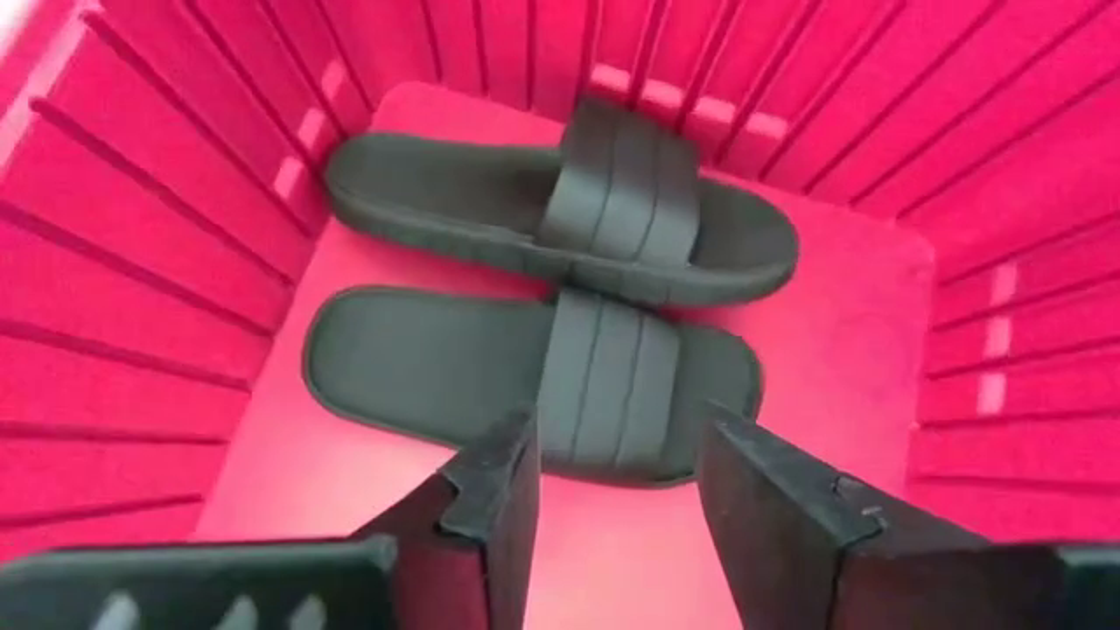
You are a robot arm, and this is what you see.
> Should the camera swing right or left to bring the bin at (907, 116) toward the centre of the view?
right
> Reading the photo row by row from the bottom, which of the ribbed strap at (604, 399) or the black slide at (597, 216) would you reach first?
the ribbed strap
